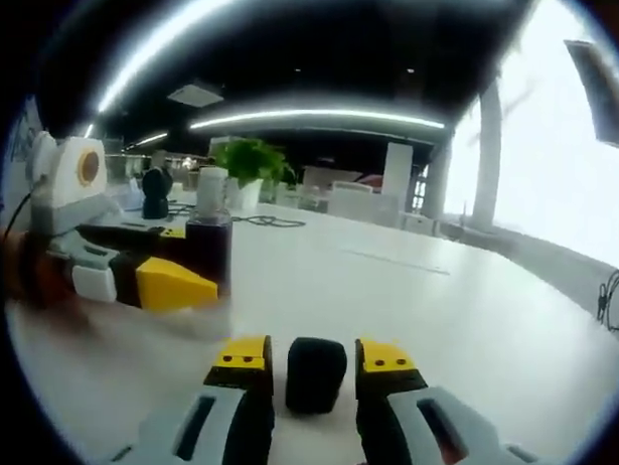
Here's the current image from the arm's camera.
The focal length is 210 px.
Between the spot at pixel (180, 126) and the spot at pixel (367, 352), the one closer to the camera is the spot at pixel (367, 352).
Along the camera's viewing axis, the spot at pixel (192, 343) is 13.1 centimetres out.
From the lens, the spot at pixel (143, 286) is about 8.2 centimetres away.
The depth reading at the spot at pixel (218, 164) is 76.0 centimetres.
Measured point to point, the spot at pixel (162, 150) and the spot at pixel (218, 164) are 502.3 centimetres apart.
